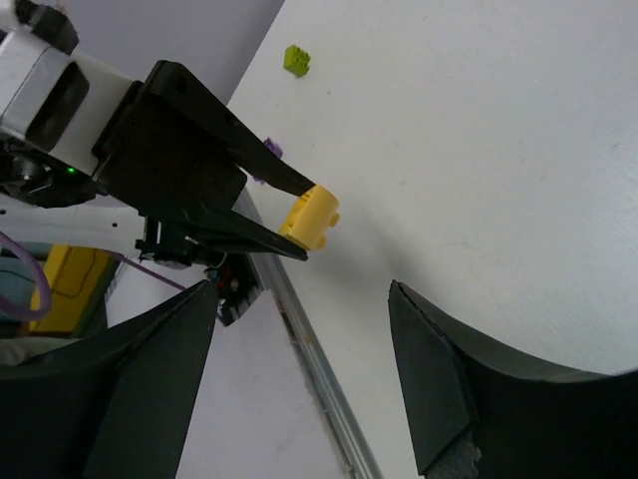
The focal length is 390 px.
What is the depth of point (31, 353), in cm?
248.9
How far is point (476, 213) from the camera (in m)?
0.358
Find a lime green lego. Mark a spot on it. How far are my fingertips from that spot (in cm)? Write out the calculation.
Where the fingertips would meet: pixel (302, 288), depth ~ 14.9 cm
Lime green lego: pixel (295, 59), depth ~ 56.9 cm
Forward = object depth - fingertip depth = 56.9 - 14.9 = 42.0 cm
Right of the fingertips ~ -2.9 cm
Down from the fingertips ~ -28.9 cm
Straight-line distance = sqrt(forward**2 + right**2 + down**2) = sqrt(42.0**2 + (-2.9)**2 + (-28.9)**2) = 51.1 cm
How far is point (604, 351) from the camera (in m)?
0.272
